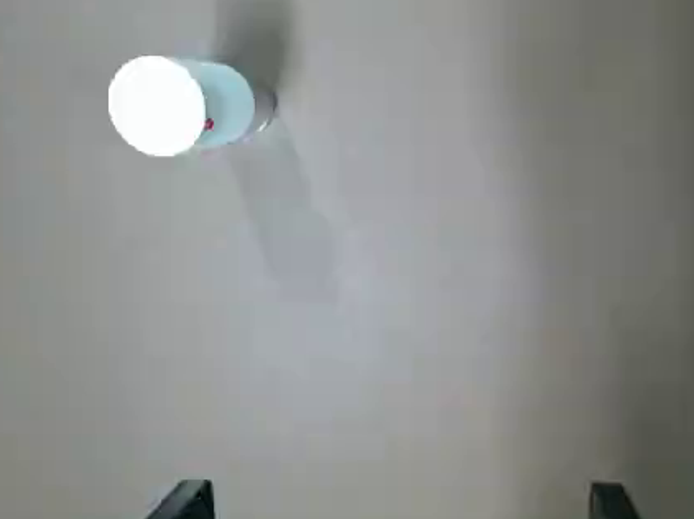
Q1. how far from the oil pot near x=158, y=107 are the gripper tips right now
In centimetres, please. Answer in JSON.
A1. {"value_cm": 32.1}

